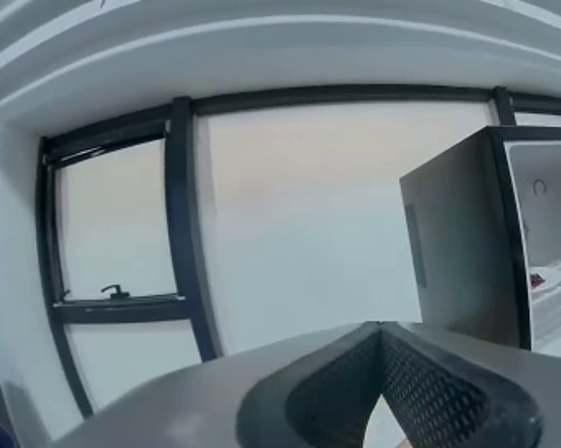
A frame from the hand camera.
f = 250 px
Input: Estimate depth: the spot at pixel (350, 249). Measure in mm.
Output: 1022 millimeters, roughly.
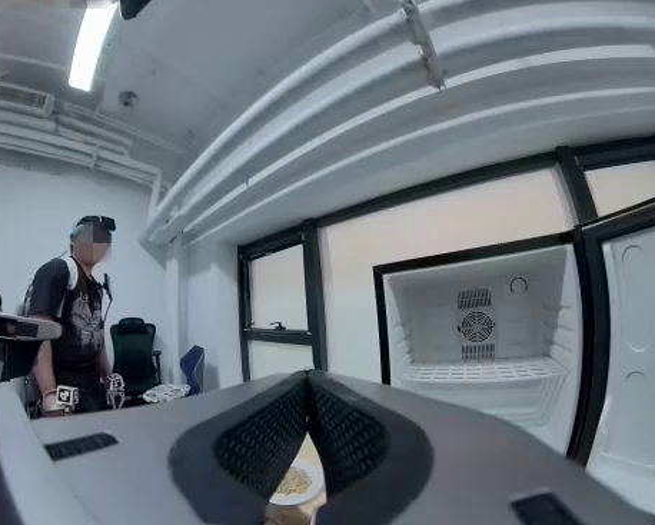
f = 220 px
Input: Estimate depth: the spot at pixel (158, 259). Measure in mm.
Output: 2143 millimeters, roughly.
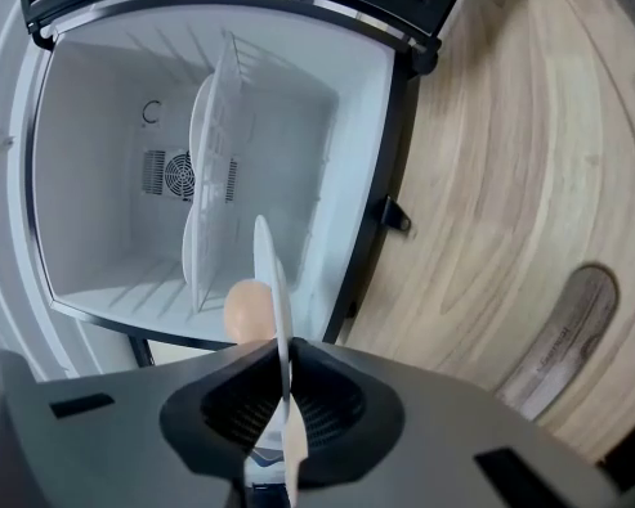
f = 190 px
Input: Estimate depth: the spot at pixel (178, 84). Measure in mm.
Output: 220 millimeters, roughly.
